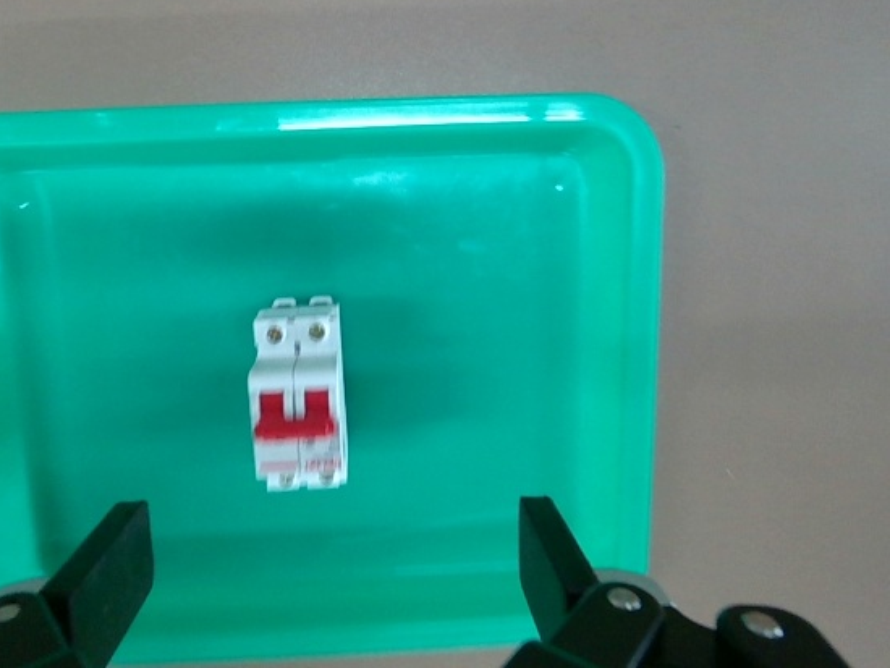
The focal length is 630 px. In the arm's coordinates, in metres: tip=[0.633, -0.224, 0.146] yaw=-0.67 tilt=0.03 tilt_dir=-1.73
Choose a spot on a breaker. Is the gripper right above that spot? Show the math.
Breaker: pixel (298, 413)
Going straight down, the gripper lands at: (343, 400)
Error right in the image ≈ -0.018 m
Error up in the image ≈ -0.004 m
Image right, in the arm's axes = (cos(yaw), sin(yaw)) = (cos(-0.67), sin(-0.67)) = (0.784, -0.621)
Image up, in the arm's axes = (-sin(yaw), cos(yaw)) = (0.621, 0.784)
Move = error right * image right + error up * image up = -0.018 * (0.784, -0.621) + (-0.004) * (0.621, 0.784) = (-0.017, 0.008) m
Target = tip + move = (0.633, -0.224) + (-0.017, 0.008) = (0.616, -0.216) m
Length of the move = sqrt((-0.017)^2 + 0.008^2) = 0.019 m
Lined up (within 0.02 m)? 0.019 < 0.02, so yes
